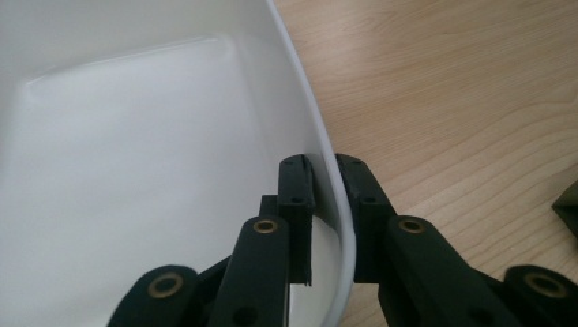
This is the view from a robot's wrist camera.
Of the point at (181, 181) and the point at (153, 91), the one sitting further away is the point at (153, 91).
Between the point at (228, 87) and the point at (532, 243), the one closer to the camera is the point at (532, 243).
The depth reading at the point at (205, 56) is 25.8 cm.
